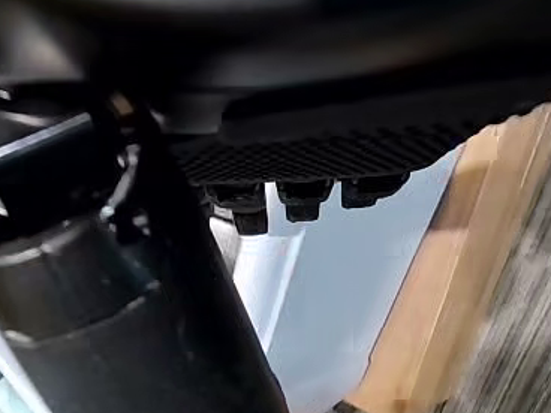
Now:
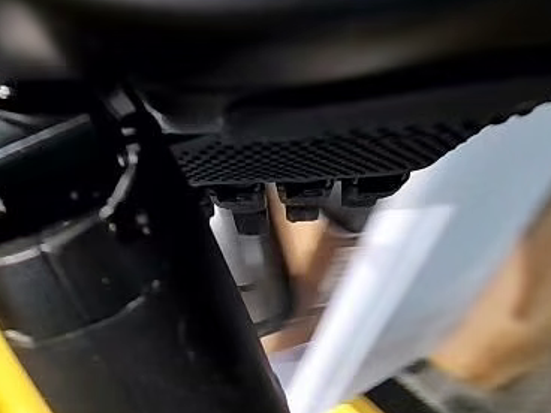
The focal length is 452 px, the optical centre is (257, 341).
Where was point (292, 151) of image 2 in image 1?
on the gripper
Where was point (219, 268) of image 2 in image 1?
on the gripper
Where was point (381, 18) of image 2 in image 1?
on the gripper
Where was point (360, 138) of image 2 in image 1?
on the gripper
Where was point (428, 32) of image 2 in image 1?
on the gripper
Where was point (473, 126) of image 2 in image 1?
on the gripper
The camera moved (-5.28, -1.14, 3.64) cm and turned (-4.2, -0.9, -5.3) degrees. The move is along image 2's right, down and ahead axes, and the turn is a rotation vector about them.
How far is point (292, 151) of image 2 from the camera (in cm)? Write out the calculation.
Same point in image 1: it moves with the camera, so can't triangulate
Depth: about 6.6 cm
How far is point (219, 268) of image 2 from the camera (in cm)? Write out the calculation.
Same point in image 1: it moves with the camera, so can't triangulate
Depth: about 7.8 cm
